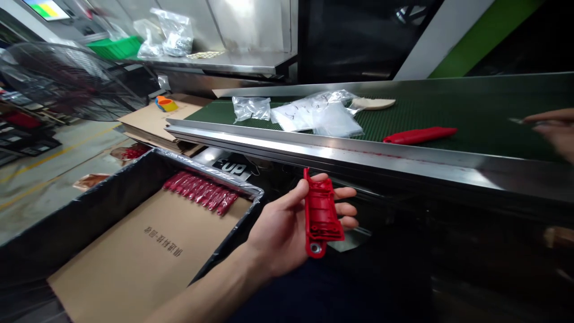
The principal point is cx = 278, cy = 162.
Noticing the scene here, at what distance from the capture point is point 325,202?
6.88 inches

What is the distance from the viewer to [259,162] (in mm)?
479

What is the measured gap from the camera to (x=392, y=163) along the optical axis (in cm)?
25.0

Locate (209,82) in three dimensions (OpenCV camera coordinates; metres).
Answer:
(-0.384, -0.592, 0.793)

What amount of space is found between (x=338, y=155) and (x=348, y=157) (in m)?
0.019

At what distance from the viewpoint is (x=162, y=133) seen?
2.282ft

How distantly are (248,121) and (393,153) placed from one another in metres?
0.407

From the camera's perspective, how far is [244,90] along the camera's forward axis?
2.229ft

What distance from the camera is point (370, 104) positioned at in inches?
14.46

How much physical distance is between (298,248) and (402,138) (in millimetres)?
295

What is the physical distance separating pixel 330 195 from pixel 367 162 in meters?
0.144

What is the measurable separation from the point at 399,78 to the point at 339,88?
17.2cm

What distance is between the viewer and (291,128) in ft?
1.233

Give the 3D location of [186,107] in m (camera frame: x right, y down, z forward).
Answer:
(-0.554, -0.440, 0.863)

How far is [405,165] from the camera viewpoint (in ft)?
0.796

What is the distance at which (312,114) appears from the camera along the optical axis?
397 mm

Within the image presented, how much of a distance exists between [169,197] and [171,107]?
2.274 feet

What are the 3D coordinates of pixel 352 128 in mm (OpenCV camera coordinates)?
(176, -105, 337)
